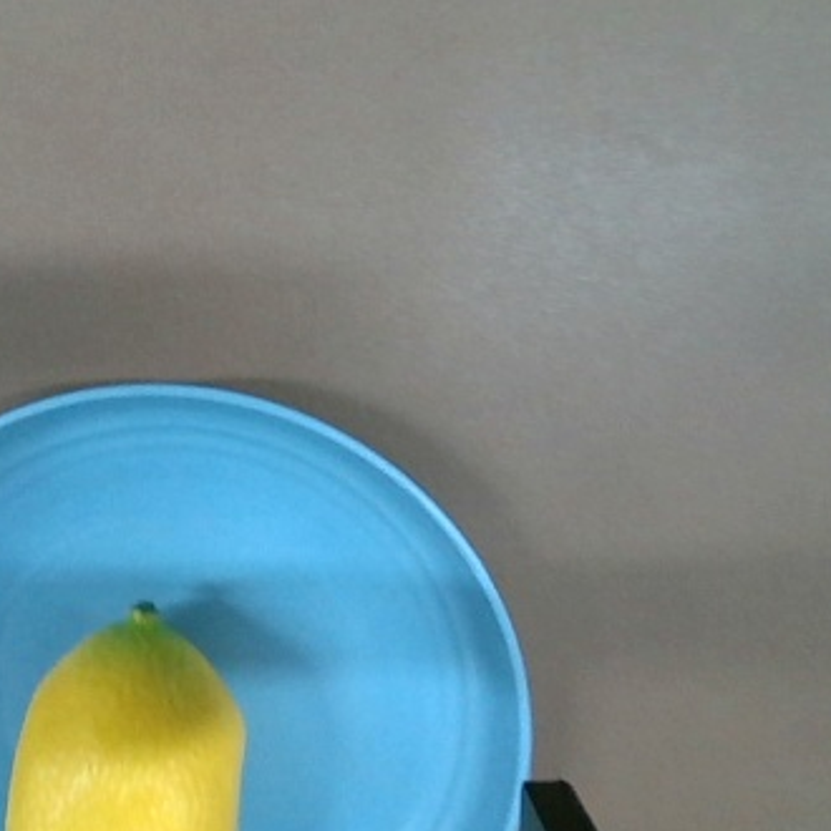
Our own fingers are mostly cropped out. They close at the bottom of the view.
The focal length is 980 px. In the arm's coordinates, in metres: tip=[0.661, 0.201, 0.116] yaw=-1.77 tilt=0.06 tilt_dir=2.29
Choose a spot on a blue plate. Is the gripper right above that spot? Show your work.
Blue plate: at (353, 625)
Spot straight below the gripper: (272, 591)
Gap right in the image ≈ 0.023 m
Gap up in the image ≈ -0.011 m
Image right, in the arm's axes = (cos(yaw), sin(yaw)) = (cos(-1.77), sin(-1.77)) = (-0.198, -0.980)
Image up, in the arm's axes = (-sin(yaw), cos(yaw)) = (0.980, -0.198)
Move = gap right · image right + gap up · image up = 0.023 · (-0.198, -0.980) + (-0.011) · (0.980, -0.198) = (-0.015, -0.020) m
Goal = tip + move = (0.661, 0.201) + (-0.015, -0.020) = (0.646, 0.181) m
Distance to move = √((-0.015)² + (-0.020)²) = 0.025 m
Lined up (within 0.02 m)? 0.025 ≥ 0.02, so no
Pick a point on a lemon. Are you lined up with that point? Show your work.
Lemon: at (129, 759)
Spot straight below the gripper: (272, 591)
Gap right in the image ≈ -0.030 m
Gap up in the image ≈ -0.022 m
Image right, in the arm's axes = (cos(yaw), sin(yaw)) = (cos(-1.77), sin(-1.77)) = (-0.198, -0.980)
Image up, in the arm's axes = (-sin(yaw), cos(yaw)) = (0.980, -0.198)
Move = gap right · image right + gap up · image up = -0.030 · (-0.198, -0.980) + (-0.022) · (0.980, -0.198) = (-0.016, 0.034) m
Goal = tip + move = (0.661, 0.201) + (-0.016, 0.034) = (0.645, 0.235) m
Distance to move = √((-0.016)² + 0.034²) = 0.038 m
Lined up (within 0.02 m)? 0.038 ≥ 0.02, so no
